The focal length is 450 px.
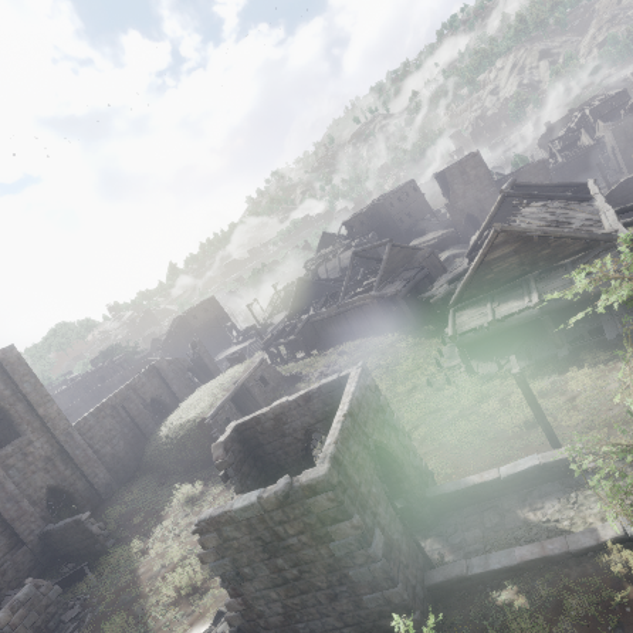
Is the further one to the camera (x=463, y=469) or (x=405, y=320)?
(x=405, y=320)

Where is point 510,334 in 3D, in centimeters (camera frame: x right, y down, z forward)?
(1072, 102, 2509)

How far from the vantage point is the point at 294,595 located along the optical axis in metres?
11.5

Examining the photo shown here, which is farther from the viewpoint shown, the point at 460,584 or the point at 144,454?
the point at 144,454

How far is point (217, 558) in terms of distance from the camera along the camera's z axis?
11.7 m

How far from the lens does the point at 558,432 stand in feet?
54.4

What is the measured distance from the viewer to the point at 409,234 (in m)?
67.9

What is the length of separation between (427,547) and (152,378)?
26887 millimetres

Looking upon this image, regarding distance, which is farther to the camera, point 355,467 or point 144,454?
point 144,454

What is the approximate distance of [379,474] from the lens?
12.4m

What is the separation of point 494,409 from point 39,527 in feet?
78.1

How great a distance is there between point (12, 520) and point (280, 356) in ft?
89.1

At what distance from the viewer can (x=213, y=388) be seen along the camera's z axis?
30432 millimetres

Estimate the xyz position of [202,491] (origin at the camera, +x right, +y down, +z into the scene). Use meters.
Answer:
(-6.16, 9.50, 24.53)

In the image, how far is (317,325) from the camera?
4369cm

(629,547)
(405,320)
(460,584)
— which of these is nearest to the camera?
(629,547)

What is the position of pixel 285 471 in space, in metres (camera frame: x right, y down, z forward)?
(-1.16, 5.97, 17.38)

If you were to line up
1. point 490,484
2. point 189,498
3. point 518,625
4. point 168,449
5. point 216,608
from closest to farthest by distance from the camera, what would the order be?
1. point 518,625
2. point 490,484
3. point 216,608
4. point 189,498
5. point 168,449

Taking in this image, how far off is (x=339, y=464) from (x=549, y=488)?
6.90 meters

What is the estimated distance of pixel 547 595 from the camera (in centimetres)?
971

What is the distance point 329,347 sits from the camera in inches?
1702

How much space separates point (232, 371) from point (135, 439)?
803 cm

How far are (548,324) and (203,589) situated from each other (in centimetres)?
1910
